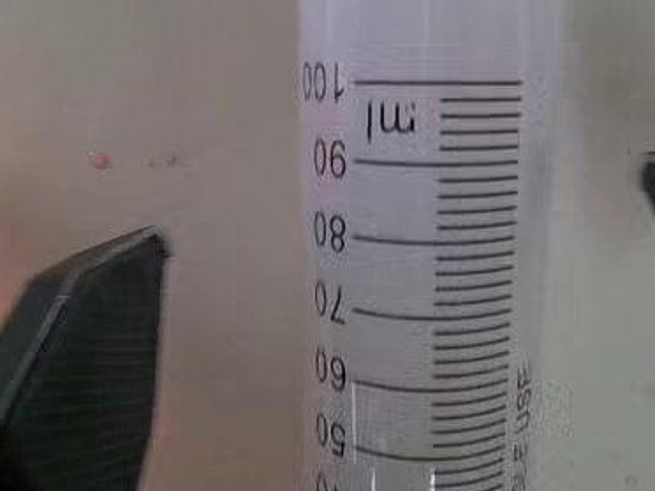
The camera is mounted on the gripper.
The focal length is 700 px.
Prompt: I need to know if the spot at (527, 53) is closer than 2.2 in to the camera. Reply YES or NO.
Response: NO

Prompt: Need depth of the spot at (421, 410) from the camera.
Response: Somewhere near 90 mm.

